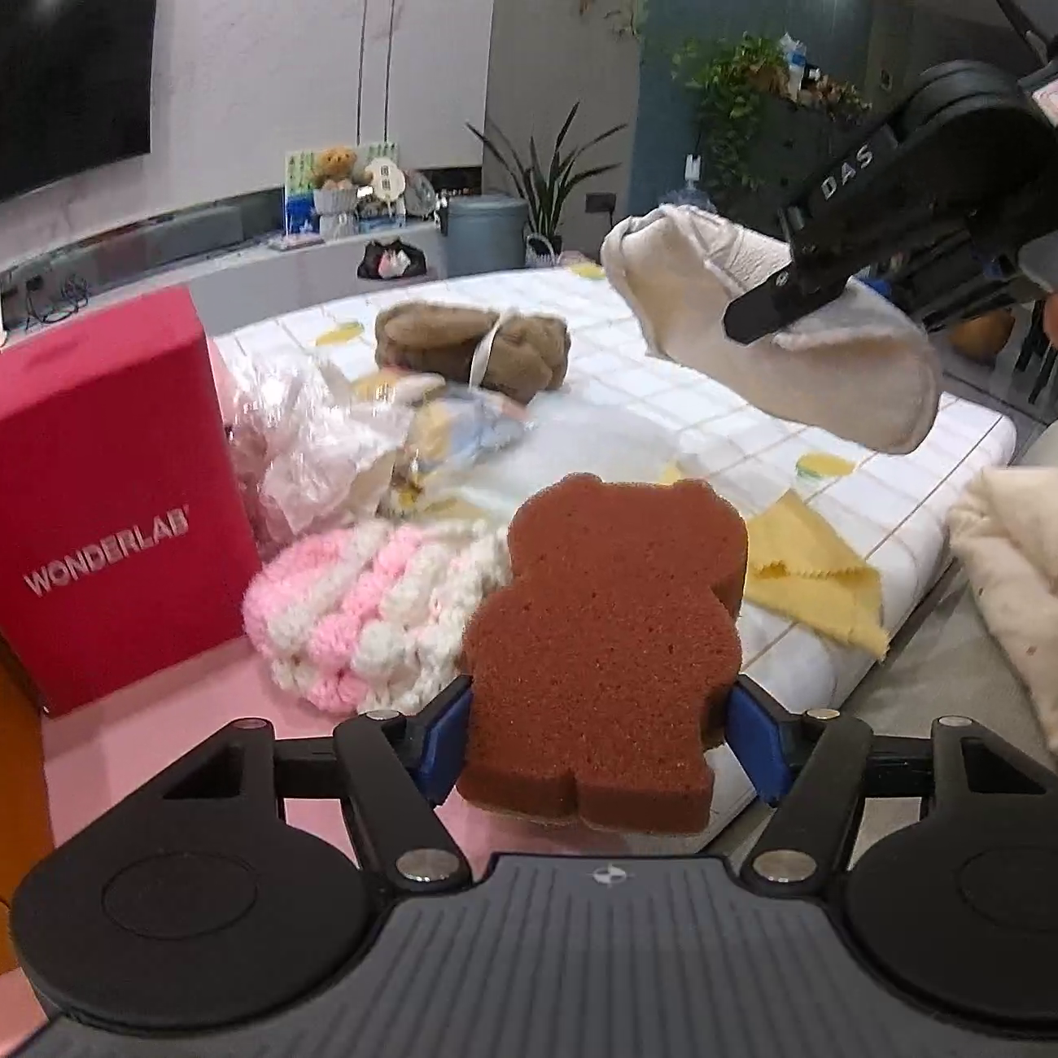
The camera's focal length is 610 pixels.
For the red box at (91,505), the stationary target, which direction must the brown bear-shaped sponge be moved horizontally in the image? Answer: left
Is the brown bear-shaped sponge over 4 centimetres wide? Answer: yes
